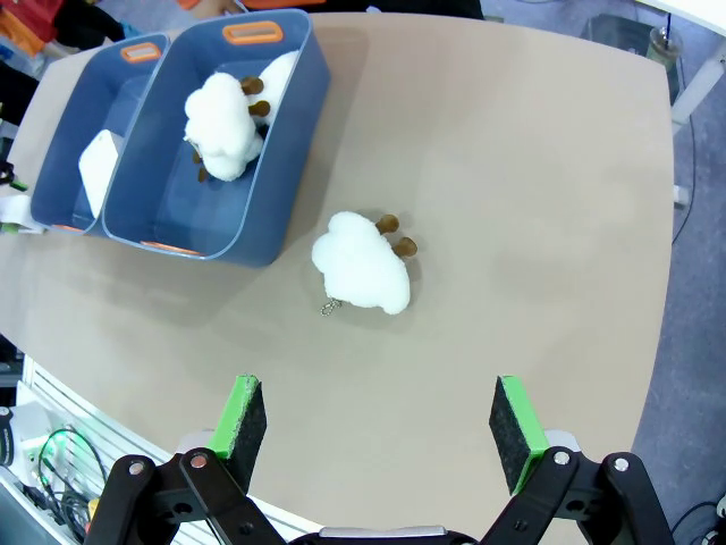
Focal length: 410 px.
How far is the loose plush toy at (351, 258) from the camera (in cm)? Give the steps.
Actual span ≈ 8.9 cm
Opposite edges: (312, 253), (406, 266)
Apparent span = sqrt((406 - 312)^2 + (266 - 253)^2) = 95 px
Distance from the camera = focal length * actual span / apparent span = 410 * 8.9 / 95 = 38.4 cm
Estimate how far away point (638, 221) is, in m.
0.35
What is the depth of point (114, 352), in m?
0.48
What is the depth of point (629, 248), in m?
0.35
